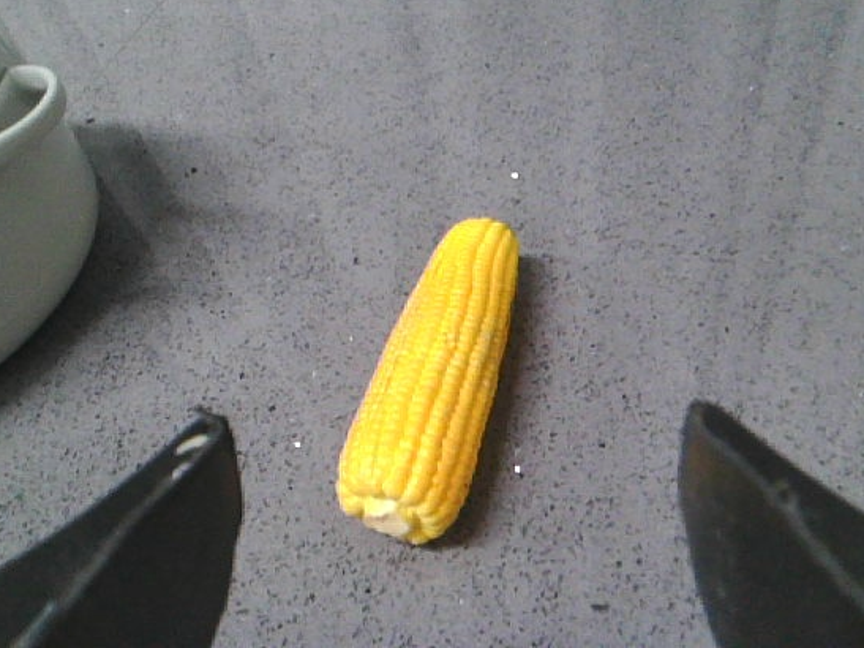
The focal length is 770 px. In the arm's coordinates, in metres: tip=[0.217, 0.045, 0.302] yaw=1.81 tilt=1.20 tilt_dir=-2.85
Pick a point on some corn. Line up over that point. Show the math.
Corn: pixel (406, 467)
Spot straight below the gripper: below the image
Offset right in the image ≈ -0.035 m
Offset up in the image ≈ 0.089 m
Image right, in the arm's axes = (cos(yaw), sin(yaw)) = (cos(1.81), sin(1.81)) = (-0.237, 0.972)
Image up, in the arm's axes = (-sin(yaw), cos(yaw)) = (-0.972, -0.237)
Move = offset right × image right + offset up × image up = -0.035 × (-0.237, 0.972) + 0.089 × (-0.972, -0.237) = (-0.078, -0.055) m
Goal = tip + move = (0.217, 0.045) + (-0.078, -0.055) = (0.139, -0.010) m
Length of the move = √((-0.078)² + (-0.055)²) = 0.095 m
Lined up to begin with (within 0.02 m)? 0.095 ≥ 0.02, so no
